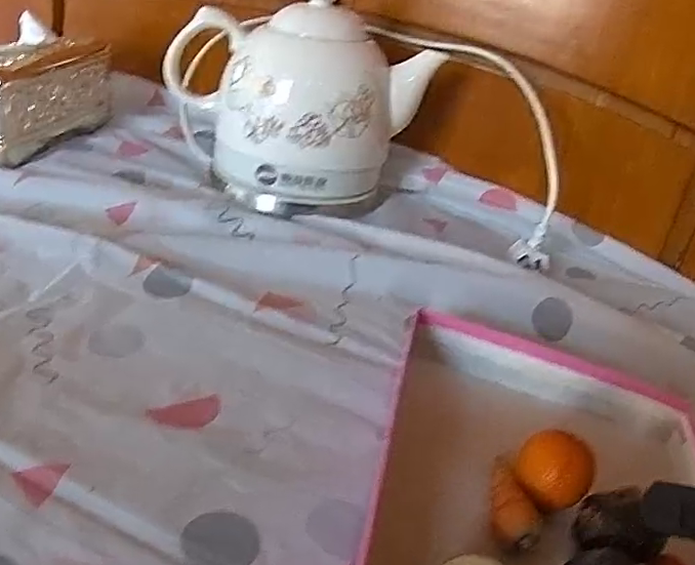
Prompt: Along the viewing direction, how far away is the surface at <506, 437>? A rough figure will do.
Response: 0.32 m

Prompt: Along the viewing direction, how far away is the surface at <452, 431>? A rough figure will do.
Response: 0.32 m

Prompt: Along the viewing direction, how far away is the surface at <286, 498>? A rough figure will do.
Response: 0.26 m

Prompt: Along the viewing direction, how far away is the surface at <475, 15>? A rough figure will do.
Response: 0.56 m

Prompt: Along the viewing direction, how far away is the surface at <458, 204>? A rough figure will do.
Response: 0.60 m

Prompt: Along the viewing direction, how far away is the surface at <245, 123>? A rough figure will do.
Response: 0.50 m

